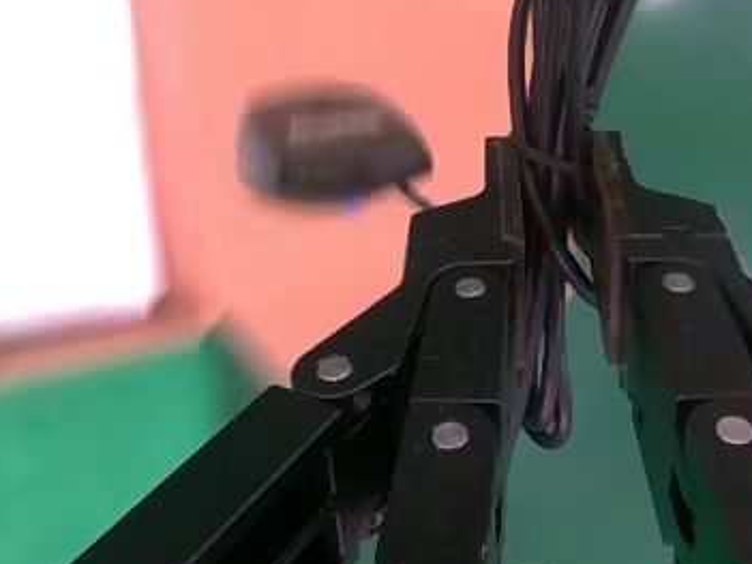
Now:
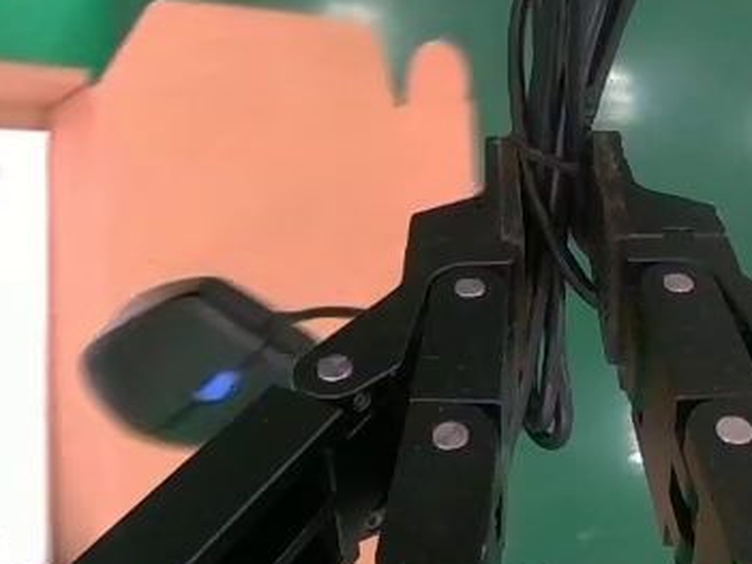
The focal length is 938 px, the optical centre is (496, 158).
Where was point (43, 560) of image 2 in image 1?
[149, 306]
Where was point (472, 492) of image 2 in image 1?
on the gripper
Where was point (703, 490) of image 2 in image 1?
on the gripper
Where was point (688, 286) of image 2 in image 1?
on the gripper
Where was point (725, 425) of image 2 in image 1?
on the gripper
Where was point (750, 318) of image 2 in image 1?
on the gripper
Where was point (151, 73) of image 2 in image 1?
out of view
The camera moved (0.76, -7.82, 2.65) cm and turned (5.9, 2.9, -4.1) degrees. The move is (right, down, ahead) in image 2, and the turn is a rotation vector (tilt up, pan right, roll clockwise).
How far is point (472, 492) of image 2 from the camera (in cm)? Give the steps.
Match in image 1: it moves with the camera, so can't triangulate
Depth by eye: about 8.1 cm
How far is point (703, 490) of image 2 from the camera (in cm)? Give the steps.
Match in image 1: it moves with the camera, so can't triangulate
Depth by eye: about 8.2 cm
